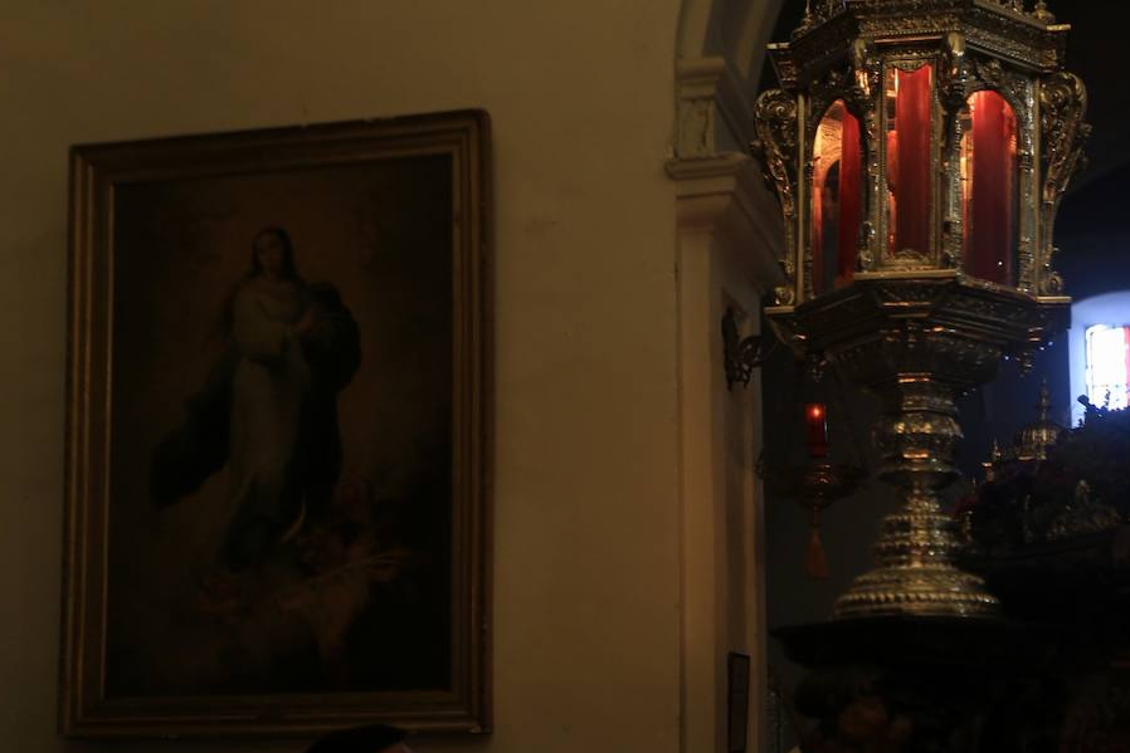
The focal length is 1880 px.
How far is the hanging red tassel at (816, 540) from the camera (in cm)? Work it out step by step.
Edge pixels: (813, 512), (818, 578)
Real span ≈ 23.8 cm
Span in pixels = √((818 − 813)² + (578 − 512)²) = 66 px
Distance from the camera = focal length × real span ÷ span in pixels = 1880 × 23.8 ÷ 66 = 677.9 cm
